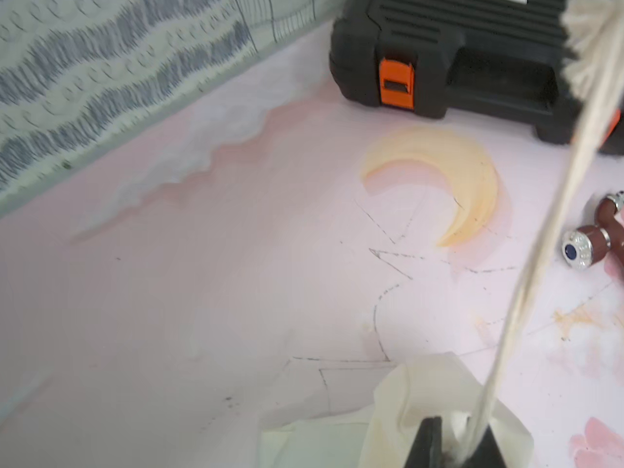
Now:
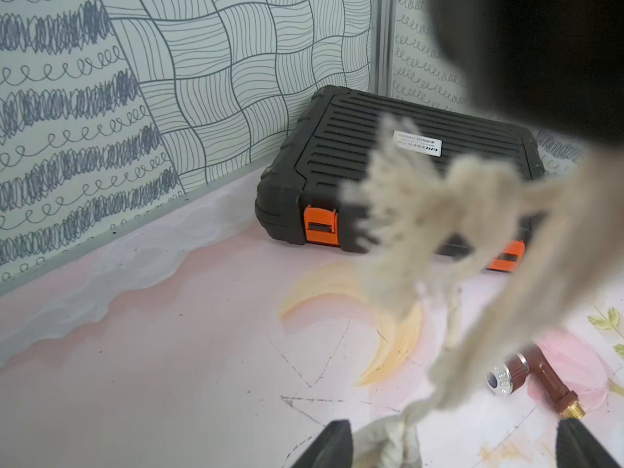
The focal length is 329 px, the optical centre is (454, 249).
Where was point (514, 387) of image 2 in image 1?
[593, 261]
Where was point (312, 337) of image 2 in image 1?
[392, 199]
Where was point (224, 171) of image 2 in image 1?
[290, 27]
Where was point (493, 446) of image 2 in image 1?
[567, 312]
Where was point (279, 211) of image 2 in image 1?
[354, 64]
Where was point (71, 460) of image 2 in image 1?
[210, 281]
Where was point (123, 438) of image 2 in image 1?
[245, 269]
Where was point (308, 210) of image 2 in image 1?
[384, 63]
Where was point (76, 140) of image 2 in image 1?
out of view
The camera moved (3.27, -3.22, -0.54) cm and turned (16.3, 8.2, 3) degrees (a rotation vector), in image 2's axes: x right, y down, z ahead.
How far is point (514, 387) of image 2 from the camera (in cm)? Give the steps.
Match in image 1: (593, 261)
Lens distortion: small, but non-square pixels can throw off triangulation
Depth ≈ 32.6 cm
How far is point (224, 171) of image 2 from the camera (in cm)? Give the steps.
Match in image 1: (290, 27)
Lens distortion: small, but non-square pixels can throw off triangulation
Depth ≈ 48.2 cm
